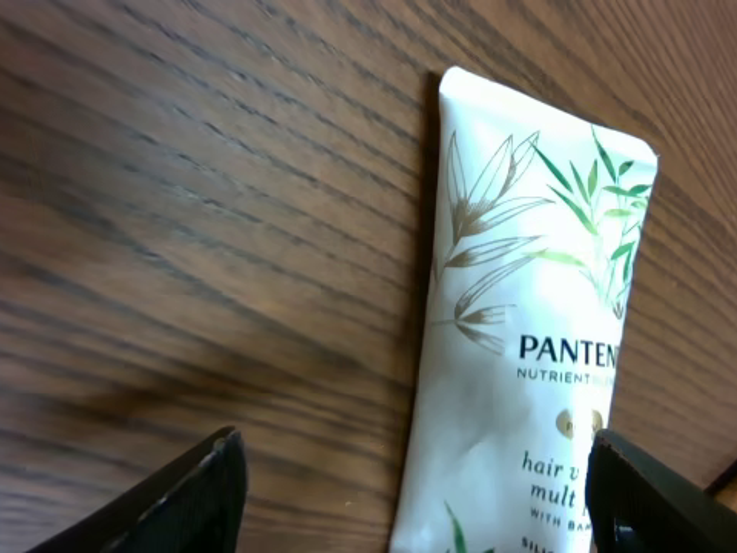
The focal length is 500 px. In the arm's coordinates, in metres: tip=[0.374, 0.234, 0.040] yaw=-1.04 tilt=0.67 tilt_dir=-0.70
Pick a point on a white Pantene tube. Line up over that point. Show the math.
White Pantene tube: pixel (547, 177)
Going straight down, the gripper lands at: (313, 378)
Offset right in the image ≈ 0.056 m
Offset up in the image ≈ 0.050 m
Image right, in the arm's axes = (cos(yaw), sin(yaw)) = (cos(-1.04), sin(-1.04)) = (0.506, -0.862)
Image up, in the arm's axes = (-sin(yaw), cos(yaw)) = (0.862, 0.506)
Move = offset right × image right + offset up × image up = 0.056 × (0.506, -0.862) + 0.050 × (0.862, 0.506) = (0.071, -0.023) m
New position = tip + move = (0.374, 0.234) + (0.071, -0.023) = (0.445, 0.211) m
Length of the move = √(0.071² + (-0.023)²) = 0.075 m
Already lined up (within 0.02 m)? 0.075 ≥ 0.02, so no
